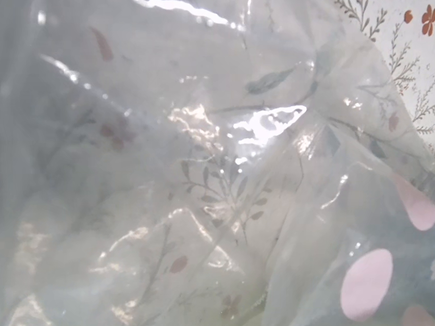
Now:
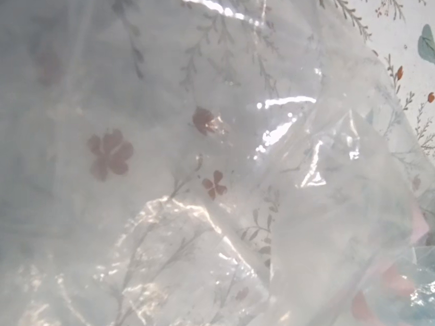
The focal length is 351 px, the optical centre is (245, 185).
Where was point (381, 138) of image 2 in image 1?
[346, 68]
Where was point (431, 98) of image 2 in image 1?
[408, 17]
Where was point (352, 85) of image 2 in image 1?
out of view
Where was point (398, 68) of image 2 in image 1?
out of view
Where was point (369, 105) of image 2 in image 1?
[328, 26]
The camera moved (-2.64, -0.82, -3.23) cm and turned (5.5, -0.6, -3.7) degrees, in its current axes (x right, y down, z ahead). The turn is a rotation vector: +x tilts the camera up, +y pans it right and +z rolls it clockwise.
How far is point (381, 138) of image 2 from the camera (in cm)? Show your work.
Same point in image 1: (346, 68)
Lens distortion: small, but non-square pixels can throw off triangulation
Estimated depth ≈ 21.4 cm
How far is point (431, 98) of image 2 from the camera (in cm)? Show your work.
Same point in image 1: (408, 17)
Lens distortion: small, but non-square pixels can throw off triangulation
Estimated depth ≈ 23.7 cm
